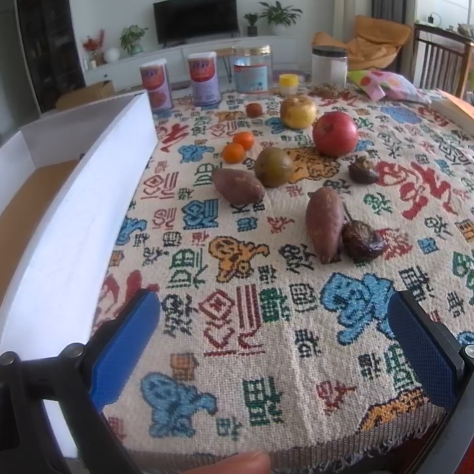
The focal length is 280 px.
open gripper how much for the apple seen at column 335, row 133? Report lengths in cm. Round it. 7 cm
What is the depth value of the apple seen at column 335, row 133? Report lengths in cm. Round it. 36 cm
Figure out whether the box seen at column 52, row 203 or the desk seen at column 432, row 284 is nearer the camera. the box
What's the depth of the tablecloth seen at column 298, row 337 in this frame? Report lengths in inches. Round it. 8 in
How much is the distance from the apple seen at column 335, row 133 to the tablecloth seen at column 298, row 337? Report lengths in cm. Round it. 27 cm
